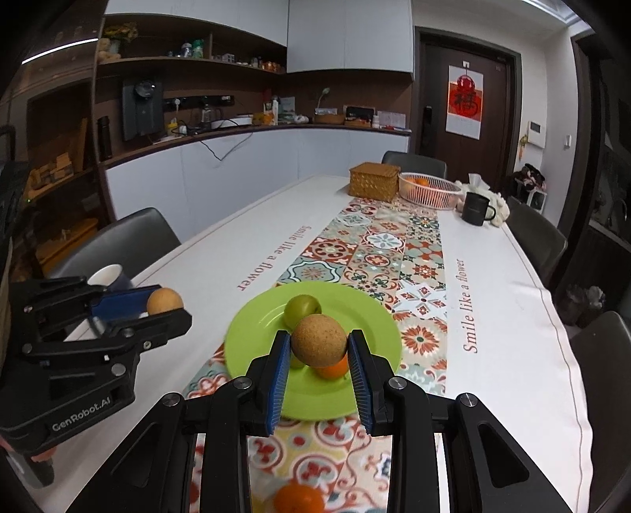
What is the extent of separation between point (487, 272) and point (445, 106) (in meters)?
1.979

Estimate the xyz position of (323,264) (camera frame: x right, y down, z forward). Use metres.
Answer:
(0.007, -0.014, 0.462)

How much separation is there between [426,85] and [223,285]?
2302 mm

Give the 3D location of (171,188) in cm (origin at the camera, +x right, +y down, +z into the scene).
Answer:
(-67.0, -37.9, 91.3)

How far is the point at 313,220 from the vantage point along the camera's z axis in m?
0.641

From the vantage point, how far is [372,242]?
540 mm

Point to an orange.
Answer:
(299, 500)

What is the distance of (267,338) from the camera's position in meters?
0.306

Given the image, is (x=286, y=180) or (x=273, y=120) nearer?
(x=273, y=120)

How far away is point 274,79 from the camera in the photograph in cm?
172.0

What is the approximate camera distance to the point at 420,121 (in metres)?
1.701

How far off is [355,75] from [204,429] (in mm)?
2253

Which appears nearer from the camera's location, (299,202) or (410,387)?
(410,387)

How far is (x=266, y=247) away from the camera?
20.42 inches

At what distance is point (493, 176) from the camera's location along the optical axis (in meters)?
1.714

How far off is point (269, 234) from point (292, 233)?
0.180ft

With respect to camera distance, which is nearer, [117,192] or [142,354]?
[142,354]

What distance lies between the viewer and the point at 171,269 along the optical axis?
1.455 ft
